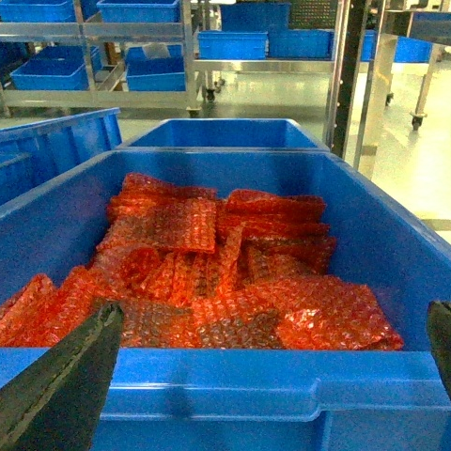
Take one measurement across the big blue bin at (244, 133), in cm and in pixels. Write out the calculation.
Physical size ≈ 34.9 cm
Edges: (145, 132), (310, 134)
Apparent size = sqrt((310 - 145)^2 + (134 - 132)^2) = 165 px
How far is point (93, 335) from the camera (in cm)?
8.3
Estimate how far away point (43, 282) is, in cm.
33.2
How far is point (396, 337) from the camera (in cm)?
27.8
